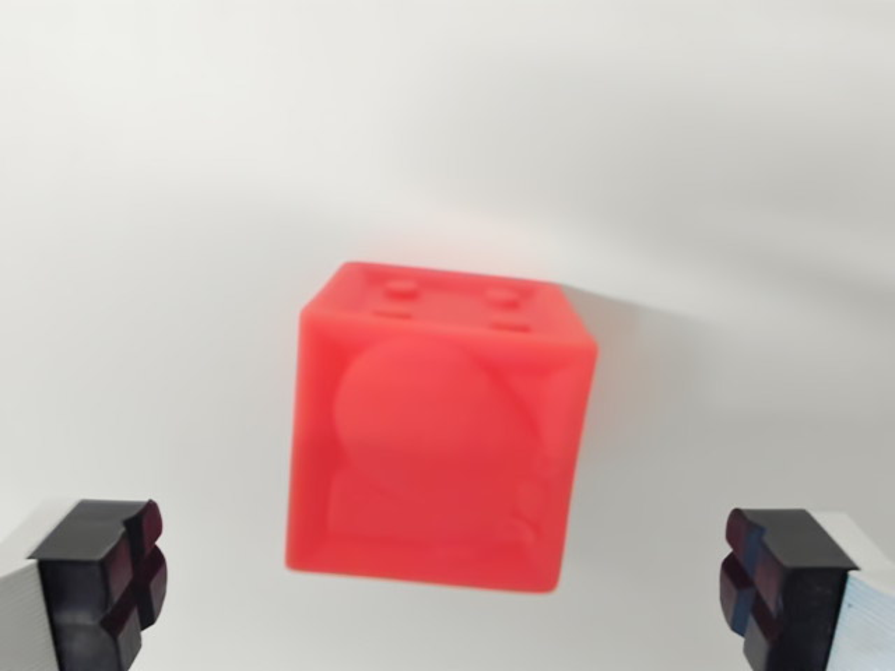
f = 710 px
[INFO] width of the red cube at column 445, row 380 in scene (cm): 5.3
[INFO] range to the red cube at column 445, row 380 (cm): 12.9
